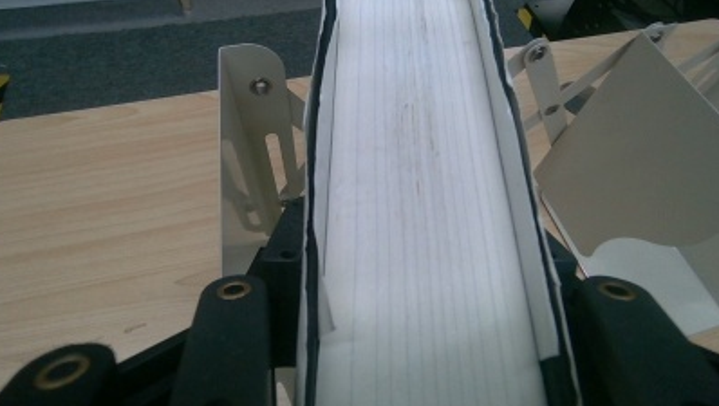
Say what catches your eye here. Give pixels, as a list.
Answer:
- book (427,221)

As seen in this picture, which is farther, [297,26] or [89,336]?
[297,26]

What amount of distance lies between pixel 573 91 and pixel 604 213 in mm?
81

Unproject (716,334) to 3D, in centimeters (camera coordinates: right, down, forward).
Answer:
(25.3, 9.4, 27.8)

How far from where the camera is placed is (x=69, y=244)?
287 millimetres

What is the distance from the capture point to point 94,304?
268 mm

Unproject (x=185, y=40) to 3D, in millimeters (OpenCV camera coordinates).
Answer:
(-577, -539, 1289)

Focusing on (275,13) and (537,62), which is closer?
(537,62)

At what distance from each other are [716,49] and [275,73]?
25.7 cm

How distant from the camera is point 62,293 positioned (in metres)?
0.27

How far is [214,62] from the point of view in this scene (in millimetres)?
1250

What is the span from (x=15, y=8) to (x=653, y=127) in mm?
1768

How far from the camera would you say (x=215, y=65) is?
1243mm

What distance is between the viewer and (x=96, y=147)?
330 mm

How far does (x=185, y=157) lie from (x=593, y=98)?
304 millimetres

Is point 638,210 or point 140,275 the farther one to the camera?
point 140,275

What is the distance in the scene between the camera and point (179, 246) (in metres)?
0.29

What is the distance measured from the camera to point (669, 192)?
20.3 cm
